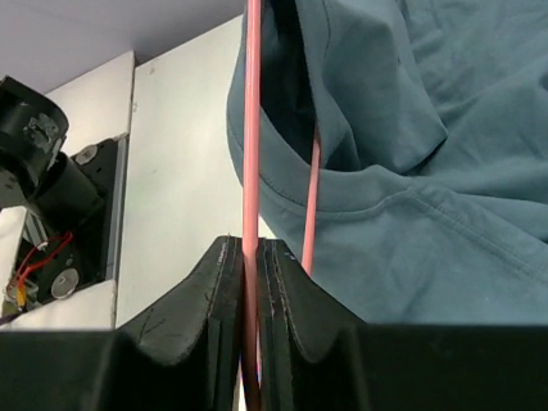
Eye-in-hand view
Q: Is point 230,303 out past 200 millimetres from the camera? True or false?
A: False.
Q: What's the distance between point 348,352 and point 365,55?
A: About 245 millimetres.
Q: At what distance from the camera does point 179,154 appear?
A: About 509 millimetres.
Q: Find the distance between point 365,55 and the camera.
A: About 264 millimetres.
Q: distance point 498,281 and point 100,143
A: About 449 millimetres.
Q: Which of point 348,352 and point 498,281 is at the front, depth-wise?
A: Point 348,352.
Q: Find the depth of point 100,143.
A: About 574 millimetres.
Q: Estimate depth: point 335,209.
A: About 271 millimetres.
